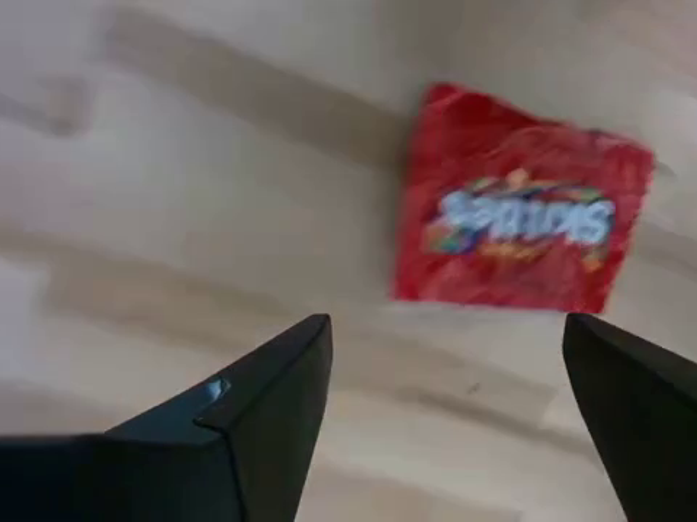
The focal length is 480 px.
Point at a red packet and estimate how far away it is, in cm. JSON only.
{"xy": [526, 186], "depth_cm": 15.3}
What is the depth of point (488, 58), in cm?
14.9
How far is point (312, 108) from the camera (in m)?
0.148
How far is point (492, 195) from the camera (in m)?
0.153
